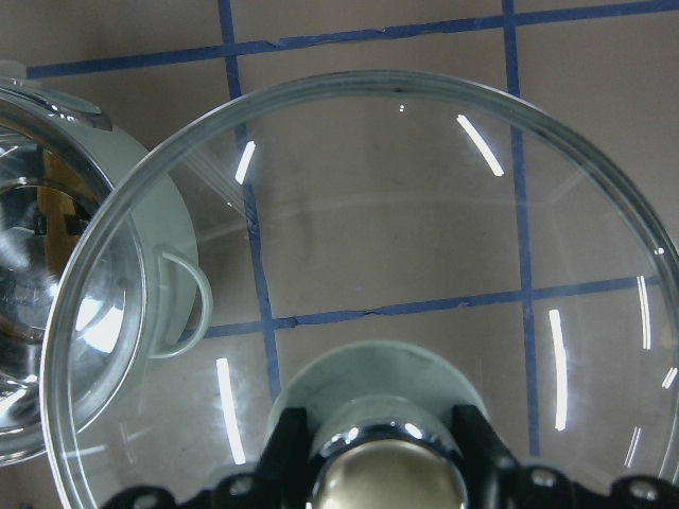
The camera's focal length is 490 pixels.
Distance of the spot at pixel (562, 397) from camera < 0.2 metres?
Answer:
No
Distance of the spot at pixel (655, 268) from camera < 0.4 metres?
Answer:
Yes
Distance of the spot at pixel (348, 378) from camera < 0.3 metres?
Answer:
Yes
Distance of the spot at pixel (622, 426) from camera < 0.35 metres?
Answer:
No
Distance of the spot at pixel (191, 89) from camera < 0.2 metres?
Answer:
No
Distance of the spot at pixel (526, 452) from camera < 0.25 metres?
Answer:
No
